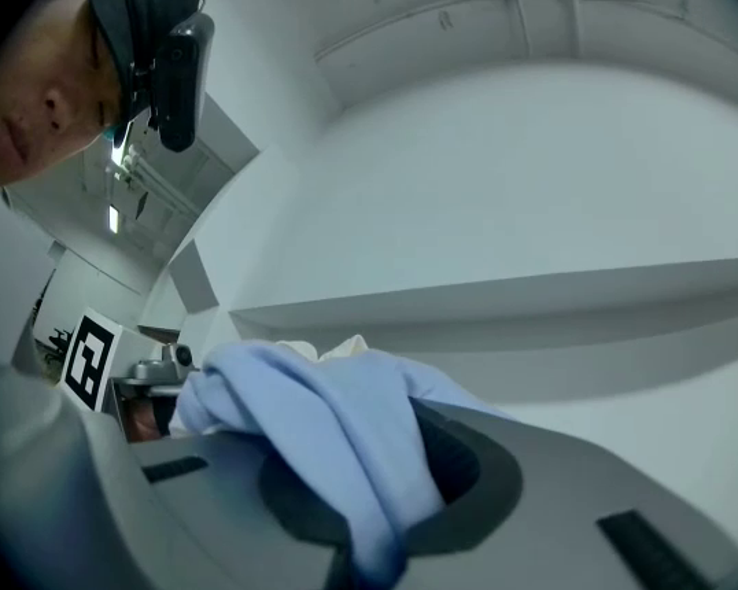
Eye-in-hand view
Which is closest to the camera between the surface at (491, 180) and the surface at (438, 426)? The surface at (438, 426).
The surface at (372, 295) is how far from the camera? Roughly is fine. 318mm.
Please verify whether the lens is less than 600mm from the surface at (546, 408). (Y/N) Y.
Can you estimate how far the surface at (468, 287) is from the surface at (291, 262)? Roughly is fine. 391mm.
